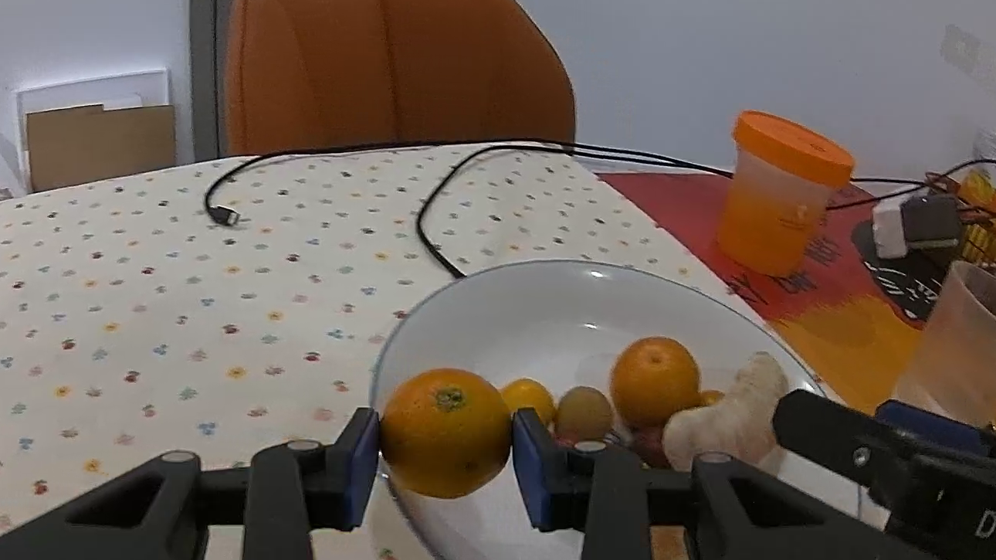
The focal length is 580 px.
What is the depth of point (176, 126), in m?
1.460
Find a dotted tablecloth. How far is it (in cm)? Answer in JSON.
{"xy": [69, 326], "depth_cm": 25.9}
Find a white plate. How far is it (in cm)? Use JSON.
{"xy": [580, 303], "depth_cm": 28.6}
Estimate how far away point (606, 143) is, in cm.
127.8
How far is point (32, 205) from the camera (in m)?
0.353
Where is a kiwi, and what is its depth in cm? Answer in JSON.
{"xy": [583, 415], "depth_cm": 22.4}
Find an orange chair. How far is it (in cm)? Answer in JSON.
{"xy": [391, 56], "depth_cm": 63.3}
